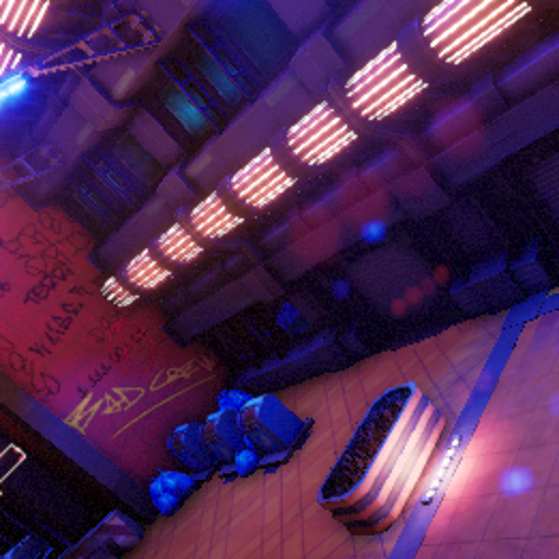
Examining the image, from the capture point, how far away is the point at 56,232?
60.5 ft

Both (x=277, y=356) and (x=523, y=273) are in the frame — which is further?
(x=277, y=356)

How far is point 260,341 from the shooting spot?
1838 cm

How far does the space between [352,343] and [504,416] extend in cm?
620

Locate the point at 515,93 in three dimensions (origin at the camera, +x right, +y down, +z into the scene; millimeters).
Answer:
(3451, -2719, 9740)

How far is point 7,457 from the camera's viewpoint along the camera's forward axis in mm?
18168

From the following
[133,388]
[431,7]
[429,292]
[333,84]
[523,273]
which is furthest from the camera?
[133,388]

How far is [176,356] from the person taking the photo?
18912mm

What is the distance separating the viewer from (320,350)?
15688mm

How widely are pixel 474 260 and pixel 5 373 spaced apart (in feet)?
35.1

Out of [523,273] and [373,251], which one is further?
[373,251]

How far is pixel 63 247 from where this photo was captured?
18.4 m

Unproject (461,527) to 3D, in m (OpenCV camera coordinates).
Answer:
(2.22, 3.05, 7.92)

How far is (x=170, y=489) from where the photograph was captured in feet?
53.7

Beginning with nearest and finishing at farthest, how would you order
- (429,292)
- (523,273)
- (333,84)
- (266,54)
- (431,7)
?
(431,7), (333,84), (523,273), (266,54), (429,292)

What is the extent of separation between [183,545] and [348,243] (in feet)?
23.1

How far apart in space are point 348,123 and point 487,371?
4.43 m

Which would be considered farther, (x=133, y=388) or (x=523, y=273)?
(x=133, y=388)

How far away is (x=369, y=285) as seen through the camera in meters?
14.5

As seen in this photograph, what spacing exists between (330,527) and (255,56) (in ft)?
26.5

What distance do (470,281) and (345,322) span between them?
13.4 feet

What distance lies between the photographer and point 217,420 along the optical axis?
602 inches

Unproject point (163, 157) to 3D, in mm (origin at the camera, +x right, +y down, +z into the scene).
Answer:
(-2191, -2454, 15316)
